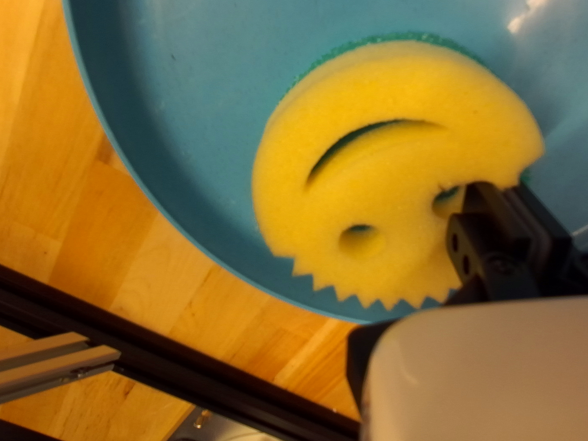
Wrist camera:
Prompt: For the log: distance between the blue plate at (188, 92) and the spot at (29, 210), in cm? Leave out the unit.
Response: 10.9

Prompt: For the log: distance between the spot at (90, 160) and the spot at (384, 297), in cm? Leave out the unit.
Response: 14.4

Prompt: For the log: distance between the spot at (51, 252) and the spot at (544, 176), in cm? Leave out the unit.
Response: 24.1

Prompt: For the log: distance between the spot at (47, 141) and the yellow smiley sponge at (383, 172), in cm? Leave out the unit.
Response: 15.0

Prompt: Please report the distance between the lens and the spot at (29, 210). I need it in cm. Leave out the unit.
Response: 22.0

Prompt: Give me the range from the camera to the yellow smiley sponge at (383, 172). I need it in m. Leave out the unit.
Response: 0.140

